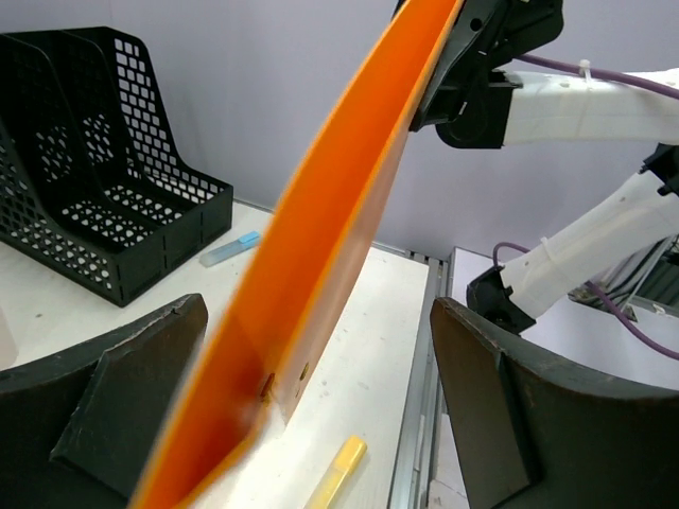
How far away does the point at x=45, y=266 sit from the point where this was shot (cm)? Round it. Close to 60 centimeters.
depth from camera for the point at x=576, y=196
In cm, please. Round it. It's roughly 73 centimeters from the lens.
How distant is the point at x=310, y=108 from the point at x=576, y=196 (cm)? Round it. It's about 50 centimeters.
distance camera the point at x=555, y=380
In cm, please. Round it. Estimated at 7 centimeters.
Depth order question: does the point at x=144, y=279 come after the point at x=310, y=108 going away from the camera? No.
